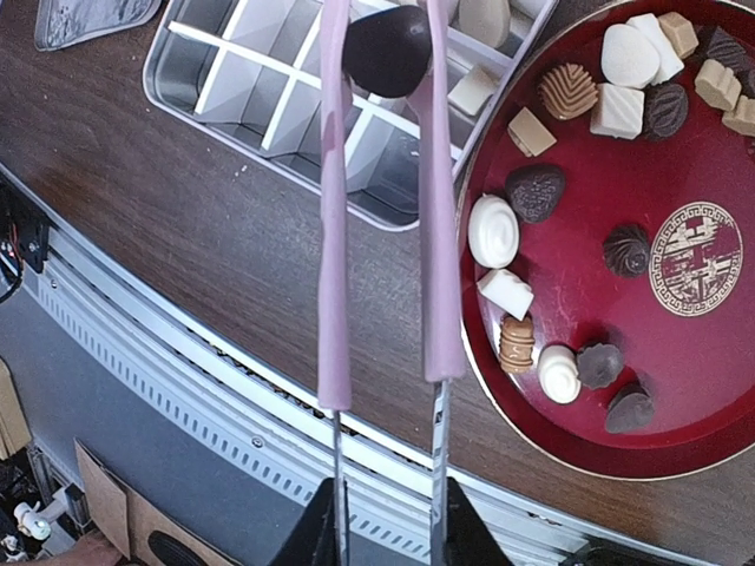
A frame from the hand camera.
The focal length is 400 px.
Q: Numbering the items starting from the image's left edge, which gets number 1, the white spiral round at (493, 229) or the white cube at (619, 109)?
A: the white spiral round
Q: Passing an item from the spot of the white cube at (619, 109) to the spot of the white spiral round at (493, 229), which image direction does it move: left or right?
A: left
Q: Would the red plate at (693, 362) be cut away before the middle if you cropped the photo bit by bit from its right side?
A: yes
